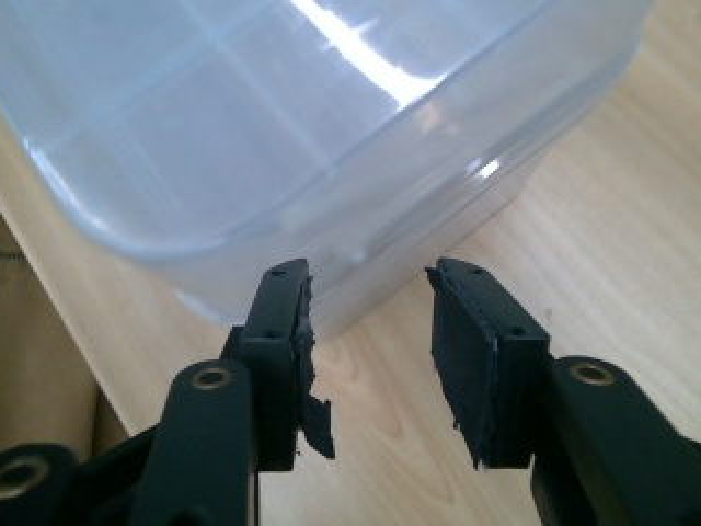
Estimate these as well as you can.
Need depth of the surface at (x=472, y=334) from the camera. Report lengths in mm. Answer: 82 millimeters
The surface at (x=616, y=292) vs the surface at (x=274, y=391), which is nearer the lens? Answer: the surface at (x=274, y=391)
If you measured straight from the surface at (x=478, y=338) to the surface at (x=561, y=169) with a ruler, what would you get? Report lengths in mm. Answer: 229 millimeters
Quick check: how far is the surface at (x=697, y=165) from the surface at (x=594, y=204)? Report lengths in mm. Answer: 62 millimeters
